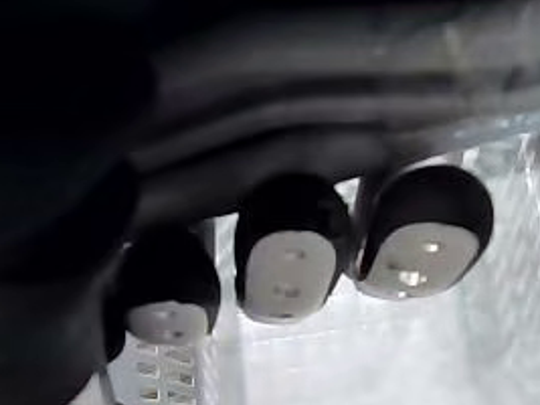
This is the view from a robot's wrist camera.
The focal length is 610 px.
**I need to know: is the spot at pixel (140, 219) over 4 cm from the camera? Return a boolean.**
true

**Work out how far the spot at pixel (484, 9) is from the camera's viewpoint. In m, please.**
0.074 m

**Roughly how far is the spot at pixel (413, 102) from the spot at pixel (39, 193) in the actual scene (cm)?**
4.5 cm

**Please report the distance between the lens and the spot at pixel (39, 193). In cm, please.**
5.4 cm

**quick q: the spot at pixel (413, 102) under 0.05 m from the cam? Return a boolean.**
false

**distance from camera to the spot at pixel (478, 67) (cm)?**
7.6 cm

